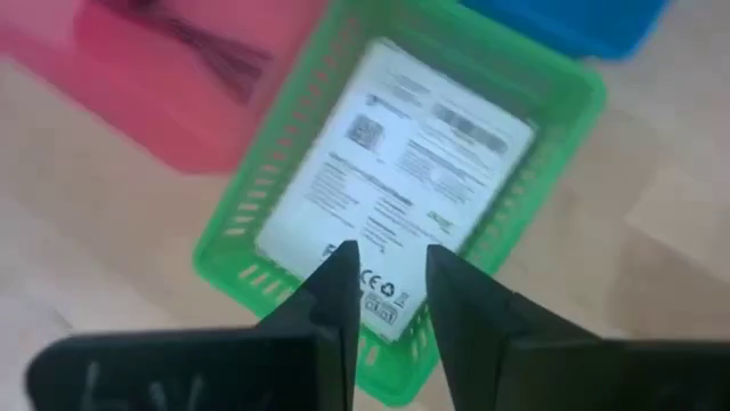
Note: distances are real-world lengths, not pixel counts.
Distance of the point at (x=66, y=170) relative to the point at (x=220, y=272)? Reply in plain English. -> Just about 16.7 cm.
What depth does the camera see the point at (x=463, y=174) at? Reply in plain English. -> Around 16.6 cm.
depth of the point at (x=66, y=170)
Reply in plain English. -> Approximately 24.5 cm.
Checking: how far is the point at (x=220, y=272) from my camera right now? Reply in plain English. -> Depth: 16.5 cm.
